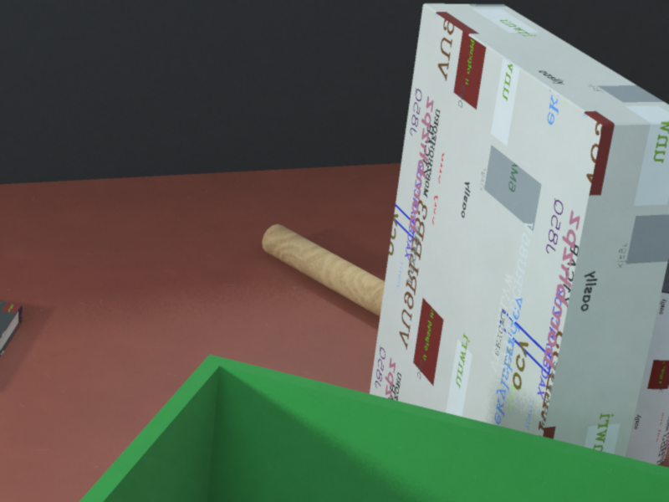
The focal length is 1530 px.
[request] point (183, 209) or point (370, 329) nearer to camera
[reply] point (370, 329)
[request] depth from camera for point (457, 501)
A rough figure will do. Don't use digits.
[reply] two feet
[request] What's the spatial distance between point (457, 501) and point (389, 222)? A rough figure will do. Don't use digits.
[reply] two feet
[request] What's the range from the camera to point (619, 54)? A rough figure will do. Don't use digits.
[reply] five feet
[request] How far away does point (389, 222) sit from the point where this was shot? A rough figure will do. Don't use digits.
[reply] four feet
